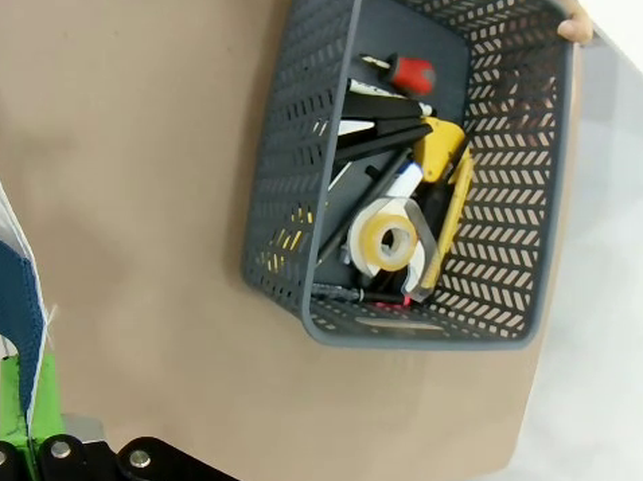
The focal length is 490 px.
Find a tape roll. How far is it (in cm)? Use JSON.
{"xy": [386, 238], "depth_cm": 38.3}
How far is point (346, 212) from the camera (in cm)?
38.0
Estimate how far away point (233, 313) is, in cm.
37.6
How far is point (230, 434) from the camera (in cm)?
39.0
